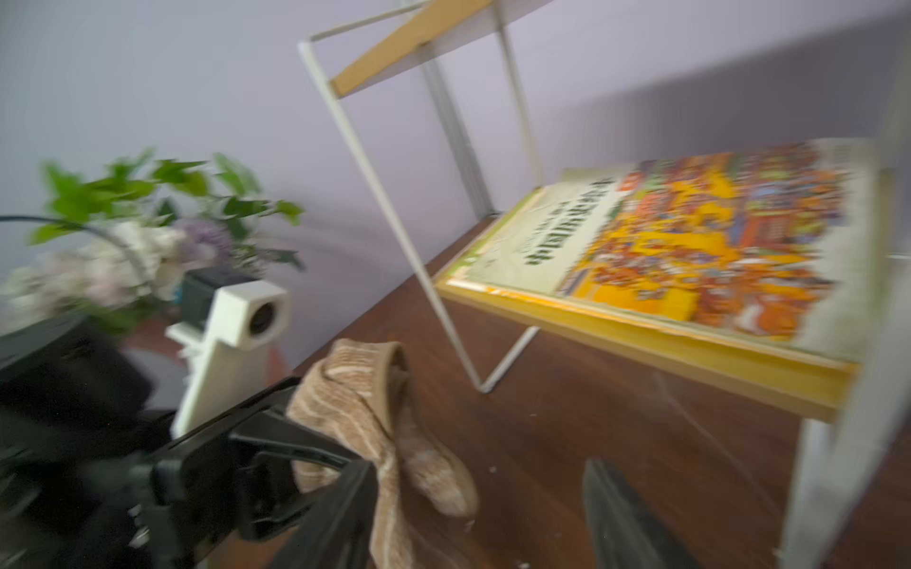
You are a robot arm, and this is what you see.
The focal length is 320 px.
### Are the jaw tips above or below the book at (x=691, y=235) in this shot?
The jaw tips appear below the book at (x=691, y=235) in the shot.

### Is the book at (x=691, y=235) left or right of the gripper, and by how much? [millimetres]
148 mm right or so.

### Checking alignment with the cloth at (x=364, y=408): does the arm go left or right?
Left, I think.

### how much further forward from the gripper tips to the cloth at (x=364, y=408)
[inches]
Looks like 2.5 in.

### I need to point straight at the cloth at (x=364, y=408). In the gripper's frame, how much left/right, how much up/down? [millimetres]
Go 54 mm left and 48 mm down.

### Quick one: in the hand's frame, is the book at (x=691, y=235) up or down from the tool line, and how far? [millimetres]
Move the gripper 21 mm up.

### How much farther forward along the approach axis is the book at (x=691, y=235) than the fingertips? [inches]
It's 5.4 in.

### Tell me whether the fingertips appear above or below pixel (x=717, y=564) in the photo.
In the photo, the fingertips are above pixel (x=717, y=564).

